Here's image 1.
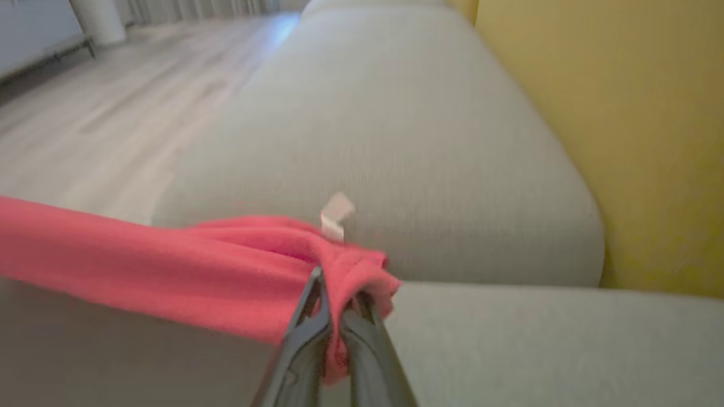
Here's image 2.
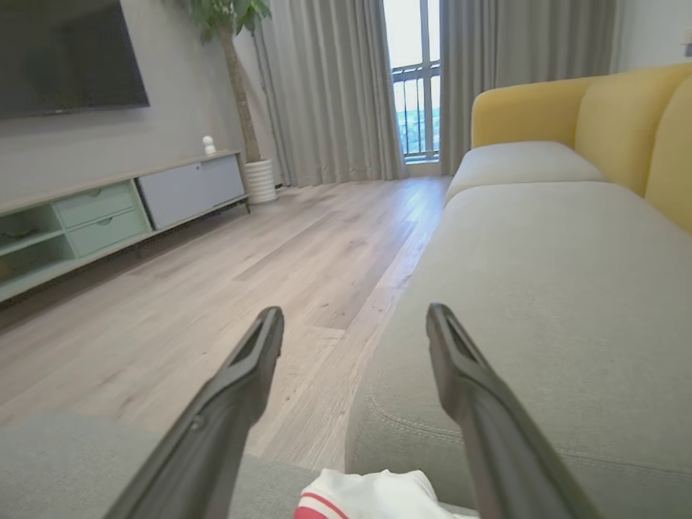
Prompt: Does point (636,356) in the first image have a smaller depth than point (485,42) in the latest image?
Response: Yes.

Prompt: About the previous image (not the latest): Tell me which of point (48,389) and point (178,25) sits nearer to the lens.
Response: Point (48,389).

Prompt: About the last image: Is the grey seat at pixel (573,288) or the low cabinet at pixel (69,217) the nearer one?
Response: The grey seat.

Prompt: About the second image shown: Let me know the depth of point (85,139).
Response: 2109 mm.

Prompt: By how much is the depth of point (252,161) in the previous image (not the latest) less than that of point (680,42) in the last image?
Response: 1090 mm.

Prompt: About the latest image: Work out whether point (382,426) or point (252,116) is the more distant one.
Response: Point (252,116).

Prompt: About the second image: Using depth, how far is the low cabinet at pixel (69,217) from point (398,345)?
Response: 1895 mm.

